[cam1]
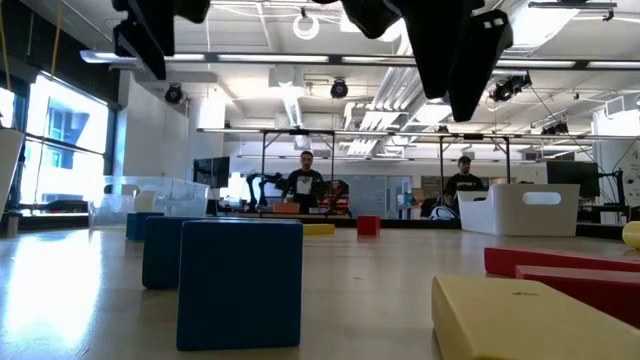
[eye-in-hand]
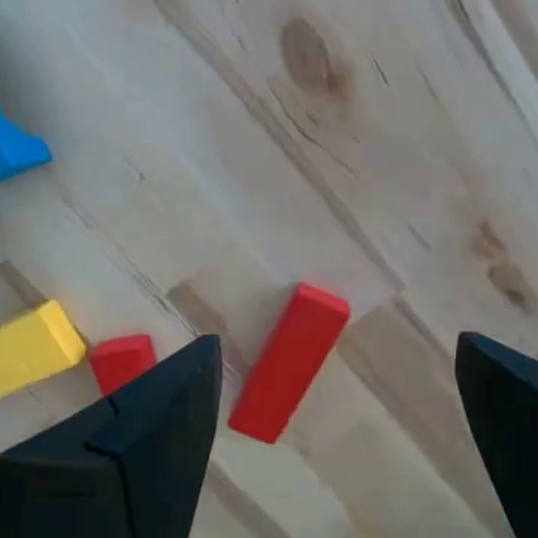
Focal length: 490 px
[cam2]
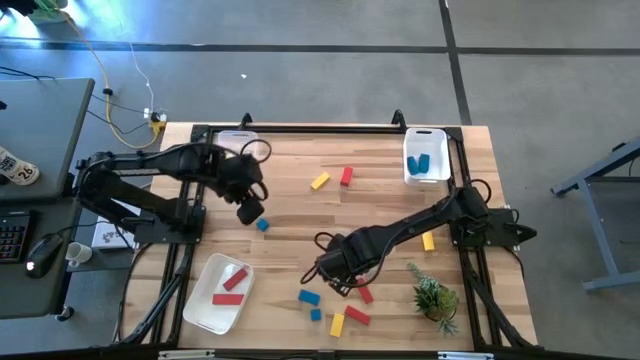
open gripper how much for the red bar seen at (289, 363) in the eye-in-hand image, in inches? 1 inch.
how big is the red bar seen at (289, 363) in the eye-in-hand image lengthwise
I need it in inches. 3 inches.
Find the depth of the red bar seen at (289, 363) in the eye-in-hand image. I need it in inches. 9 inches.
